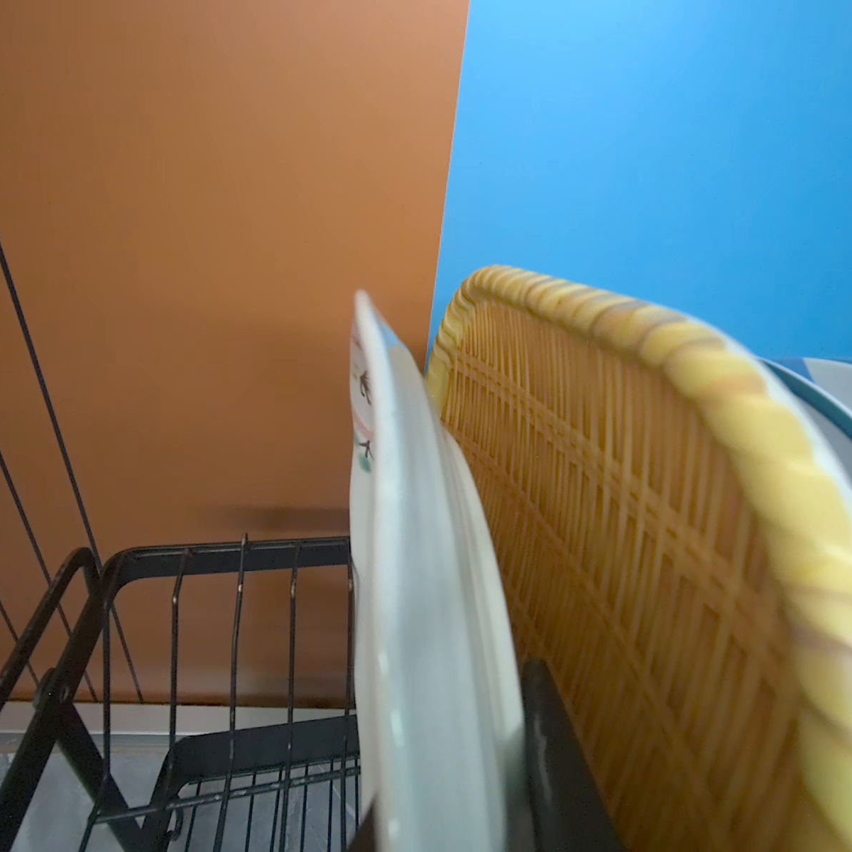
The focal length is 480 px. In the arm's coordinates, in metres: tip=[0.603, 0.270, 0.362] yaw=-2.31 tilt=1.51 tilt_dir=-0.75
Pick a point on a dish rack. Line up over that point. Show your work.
Dish rack: at (272, 761)
Going straight down, the gripper lands at: (490, 689)
Offset right in the image ~ -0.110 m
Offset up in the image ~ 0.122 m, ignoring height (the point only appears below the landing spot because of the viewpoint)
Image right, in the arm's axes = (cos(yaw), sin(yaw)) = (cos(-2.31), sin(-2.31)) = (-0.674, -0.739)
Image up, in the arm's axes = (-sin(yaw), cos(yaw)) = (0.739, -0.674)
Move = offset right * image right + offset up * image up = -0.110 * (-0.674, -0.739) + 0.122 * (0.739, -0.674) = (0.164, -0.001) m
Target = tip + move = (0.603, 0.270) + (0.164, -0.001) = (0.767, 0.269) m
Distance to move = sqrt(0.164**2 + (-0.001)**2) = 0.164 m
Lined up before moving (within 0.02 m)? 0.164 >= 0.02, so no
